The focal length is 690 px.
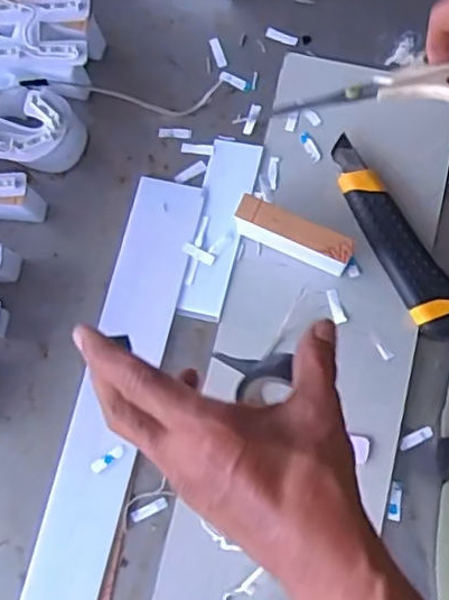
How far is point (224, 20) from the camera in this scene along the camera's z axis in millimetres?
546

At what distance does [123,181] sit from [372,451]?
27.0cm

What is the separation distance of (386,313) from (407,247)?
0.160 feet

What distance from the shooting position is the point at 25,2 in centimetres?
51.2

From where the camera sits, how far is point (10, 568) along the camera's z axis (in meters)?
0.485

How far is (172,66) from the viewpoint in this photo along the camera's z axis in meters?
0.545

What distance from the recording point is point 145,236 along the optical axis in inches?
20.19

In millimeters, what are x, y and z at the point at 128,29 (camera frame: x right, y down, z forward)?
(-77, -218, 560)

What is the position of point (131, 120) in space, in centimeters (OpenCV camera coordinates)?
(-7.1, -13.9, 53.9)

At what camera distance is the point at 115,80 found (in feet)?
1.790

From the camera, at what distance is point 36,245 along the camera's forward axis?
53.3 cm

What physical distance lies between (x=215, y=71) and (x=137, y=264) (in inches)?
6.50

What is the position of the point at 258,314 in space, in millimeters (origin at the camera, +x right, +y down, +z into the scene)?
(24, 10, 497)

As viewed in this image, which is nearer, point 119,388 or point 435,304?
point 119,388

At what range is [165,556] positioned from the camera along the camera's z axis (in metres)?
0.481

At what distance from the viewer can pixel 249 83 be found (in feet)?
1.757

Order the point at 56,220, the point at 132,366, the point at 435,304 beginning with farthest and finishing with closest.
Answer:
the point at 56,220
the point at 435,304
the point at 132,366

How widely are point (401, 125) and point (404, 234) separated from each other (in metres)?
0.085

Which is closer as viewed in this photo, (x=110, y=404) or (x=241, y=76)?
(x=110, y=404)

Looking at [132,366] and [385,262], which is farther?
[385,262]

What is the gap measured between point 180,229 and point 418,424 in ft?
0.721

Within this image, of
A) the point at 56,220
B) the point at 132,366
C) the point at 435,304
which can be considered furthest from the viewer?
the point at 56,220

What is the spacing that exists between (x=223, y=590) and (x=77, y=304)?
223 millimetres
